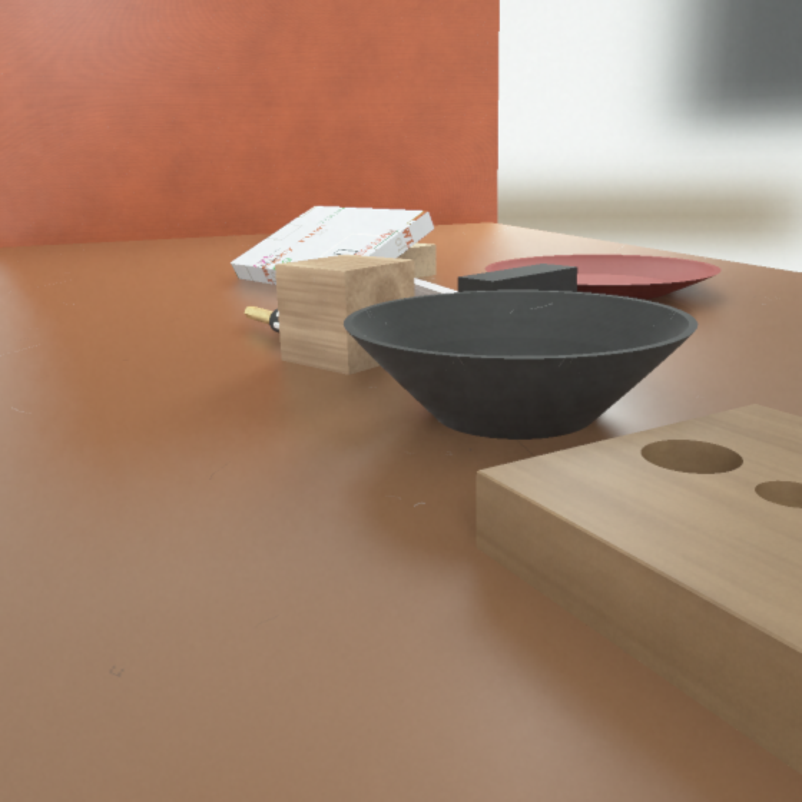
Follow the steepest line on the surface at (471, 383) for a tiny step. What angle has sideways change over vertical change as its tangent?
42°.

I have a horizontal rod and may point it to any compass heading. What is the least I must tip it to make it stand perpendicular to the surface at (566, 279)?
0°.

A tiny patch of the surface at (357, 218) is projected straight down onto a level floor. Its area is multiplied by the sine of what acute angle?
65°.

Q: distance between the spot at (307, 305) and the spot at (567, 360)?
18.1 cm.

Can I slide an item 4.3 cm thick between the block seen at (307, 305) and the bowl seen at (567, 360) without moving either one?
No.

